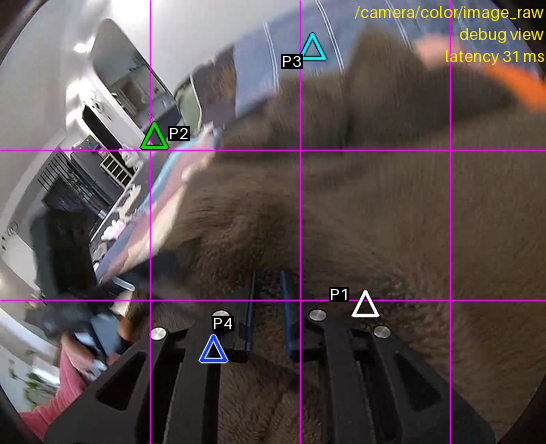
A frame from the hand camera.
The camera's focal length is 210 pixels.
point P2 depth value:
267 centimetres
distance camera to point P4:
6 centimetres
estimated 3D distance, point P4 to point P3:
106 centimetres
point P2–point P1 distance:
343 centimetres
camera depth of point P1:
12 centimetres
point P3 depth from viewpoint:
69 centimetres
